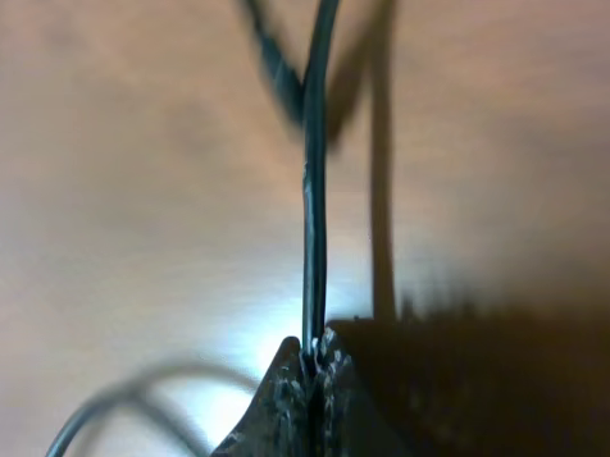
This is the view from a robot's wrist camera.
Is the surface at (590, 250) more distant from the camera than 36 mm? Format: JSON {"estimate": true}
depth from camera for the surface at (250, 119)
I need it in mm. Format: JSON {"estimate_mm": 114}
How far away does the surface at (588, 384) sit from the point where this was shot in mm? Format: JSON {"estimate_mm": 74}
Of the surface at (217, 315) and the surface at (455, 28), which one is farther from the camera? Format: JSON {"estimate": "surface at (217, 315)"}
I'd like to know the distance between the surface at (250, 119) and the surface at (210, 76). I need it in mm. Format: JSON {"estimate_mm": 21}
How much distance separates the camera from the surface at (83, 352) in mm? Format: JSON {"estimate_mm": 138}
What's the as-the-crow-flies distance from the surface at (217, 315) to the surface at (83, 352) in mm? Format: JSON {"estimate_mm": 58}
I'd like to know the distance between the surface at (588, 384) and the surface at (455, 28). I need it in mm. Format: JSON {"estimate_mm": 76}
